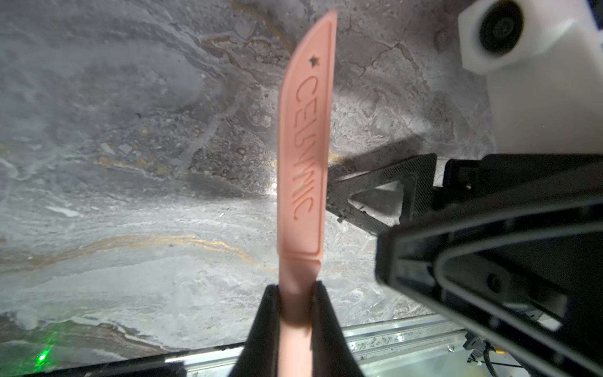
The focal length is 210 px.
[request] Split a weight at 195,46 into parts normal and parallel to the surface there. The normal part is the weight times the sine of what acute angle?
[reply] 90 degrees
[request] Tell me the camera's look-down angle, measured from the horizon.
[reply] 57 degrees
